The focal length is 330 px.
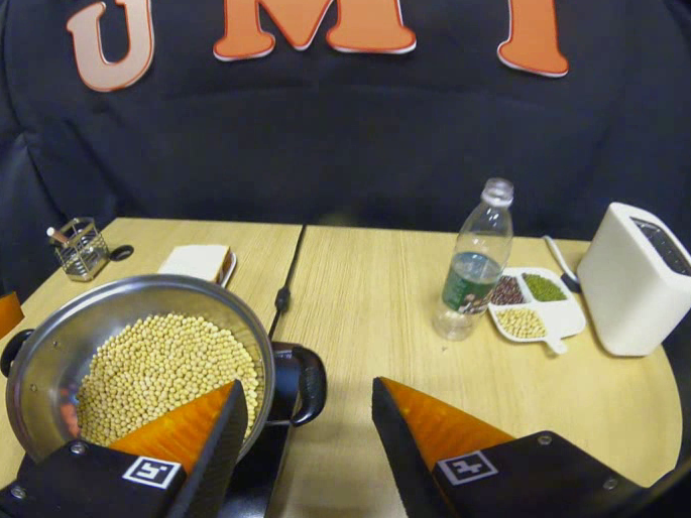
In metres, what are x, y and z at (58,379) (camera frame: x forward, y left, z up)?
(0.178, 0.243, -0.126)

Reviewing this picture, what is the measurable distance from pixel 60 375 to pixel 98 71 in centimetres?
59.1

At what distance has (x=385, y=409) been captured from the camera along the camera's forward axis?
0.387 feet

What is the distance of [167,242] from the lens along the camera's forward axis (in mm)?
442

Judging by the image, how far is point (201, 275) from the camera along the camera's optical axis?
355 mm

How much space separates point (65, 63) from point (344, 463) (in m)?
0.843

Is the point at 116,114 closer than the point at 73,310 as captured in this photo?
No

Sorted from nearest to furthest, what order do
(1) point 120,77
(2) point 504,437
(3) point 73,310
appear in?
(2) point 504,437 < (3) point 73,310 < (1) point 120,77

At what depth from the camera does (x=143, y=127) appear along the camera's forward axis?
0.471 m

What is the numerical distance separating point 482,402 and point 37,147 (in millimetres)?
1012

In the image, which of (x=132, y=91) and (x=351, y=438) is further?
(x=132, y=91)

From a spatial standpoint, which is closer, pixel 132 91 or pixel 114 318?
pixel 114 318

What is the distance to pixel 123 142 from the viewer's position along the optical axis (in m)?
0.490

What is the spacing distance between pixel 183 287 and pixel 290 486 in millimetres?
206

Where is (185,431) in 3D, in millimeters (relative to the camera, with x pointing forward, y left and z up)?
(85, 52, -68)

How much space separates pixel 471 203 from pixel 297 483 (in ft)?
1.769

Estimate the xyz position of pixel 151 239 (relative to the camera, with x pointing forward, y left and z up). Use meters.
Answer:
(0.445, 0.305, 0.033)

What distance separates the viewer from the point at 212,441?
82mm

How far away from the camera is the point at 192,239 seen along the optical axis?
0.450 m

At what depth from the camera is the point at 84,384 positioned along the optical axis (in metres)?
0.195

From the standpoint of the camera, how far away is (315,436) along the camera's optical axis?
22.4 centimetres

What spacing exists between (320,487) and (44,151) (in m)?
0.910

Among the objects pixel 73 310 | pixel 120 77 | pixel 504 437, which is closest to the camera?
pixel 504 437
